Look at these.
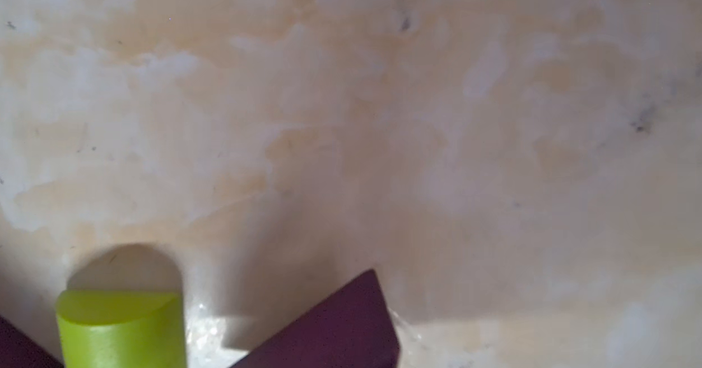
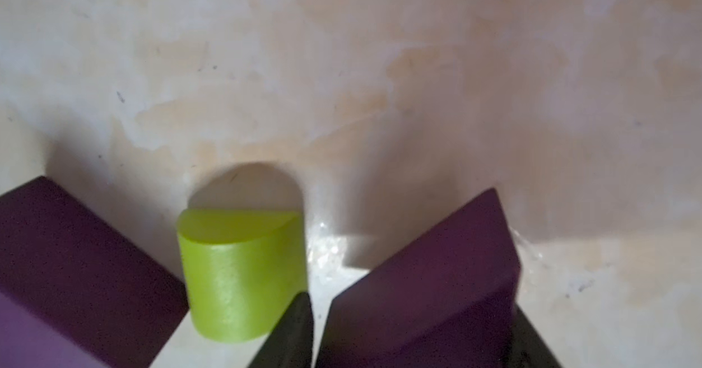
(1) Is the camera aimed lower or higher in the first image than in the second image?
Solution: higher
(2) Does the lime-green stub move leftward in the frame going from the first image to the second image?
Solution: no
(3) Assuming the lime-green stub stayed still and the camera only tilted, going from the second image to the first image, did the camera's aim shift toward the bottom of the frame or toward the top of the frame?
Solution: toward the top of the frame
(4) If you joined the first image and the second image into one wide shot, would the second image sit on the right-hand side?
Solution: no
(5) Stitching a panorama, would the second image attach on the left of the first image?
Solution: yes
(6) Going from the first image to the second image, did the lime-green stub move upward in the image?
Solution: yes
